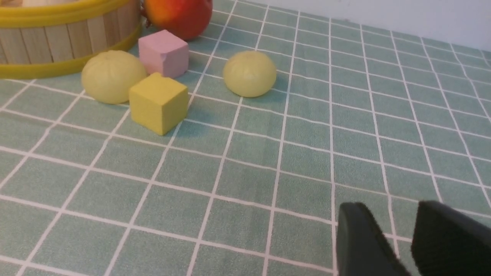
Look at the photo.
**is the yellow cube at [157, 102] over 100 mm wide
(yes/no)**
No

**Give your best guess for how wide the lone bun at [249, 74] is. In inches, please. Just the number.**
2.2

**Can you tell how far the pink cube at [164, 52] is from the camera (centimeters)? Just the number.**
34.2

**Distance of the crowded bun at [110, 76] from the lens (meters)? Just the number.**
0.311

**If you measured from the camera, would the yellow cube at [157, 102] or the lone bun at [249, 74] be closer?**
yellow cube

